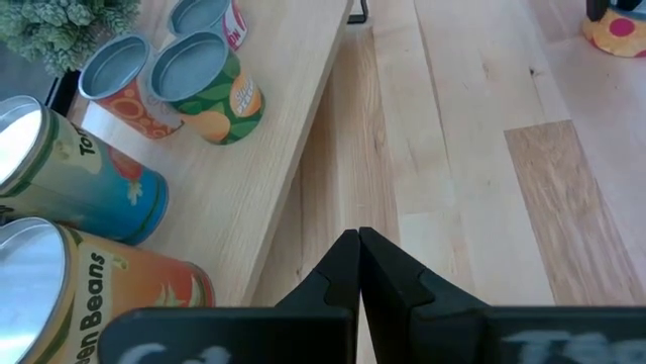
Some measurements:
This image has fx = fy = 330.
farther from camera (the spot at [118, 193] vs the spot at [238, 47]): The spot at [238, 47].
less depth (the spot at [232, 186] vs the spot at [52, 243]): The spot at [52, 243].
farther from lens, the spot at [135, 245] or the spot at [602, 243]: The spot at [135, 245].
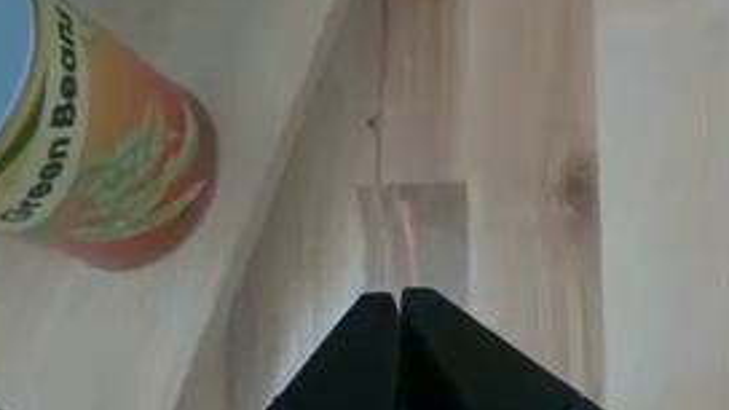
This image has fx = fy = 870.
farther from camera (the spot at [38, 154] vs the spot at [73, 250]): The spot at [73, 250].
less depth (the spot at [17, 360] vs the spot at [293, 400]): The spot at [293, 400].
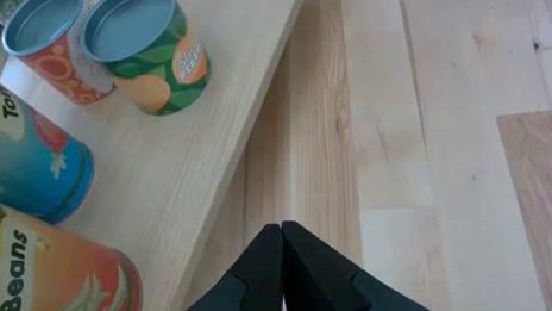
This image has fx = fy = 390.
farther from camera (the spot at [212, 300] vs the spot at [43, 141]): The spot at [43, 141].
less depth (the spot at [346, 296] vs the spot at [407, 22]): The spot at [346, 296].
